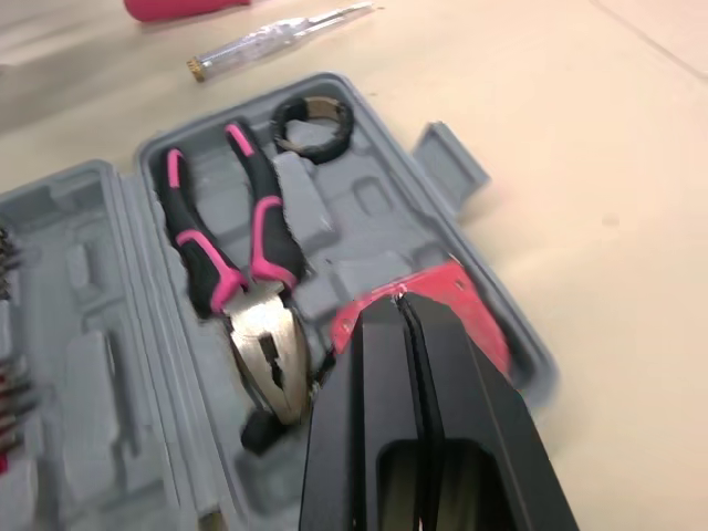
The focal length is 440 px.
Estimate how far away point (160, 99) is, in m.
0.280
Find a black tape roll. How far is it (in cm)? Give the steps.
Location: (311, 107)
Edges: (272, 130), (352, 130)
Size in the image = 352 - 272 = 80 px
Real size ≈ 4.3 cm
Depth = focal length * real size / size in the image = 440 * 4.3 / 80 = 23.6 cm
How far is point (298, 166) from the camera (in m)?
0.215
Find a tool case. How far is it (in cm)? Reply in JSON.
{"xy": [138, 417], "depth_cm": 16.1}
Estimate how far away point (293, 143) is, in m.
0.232
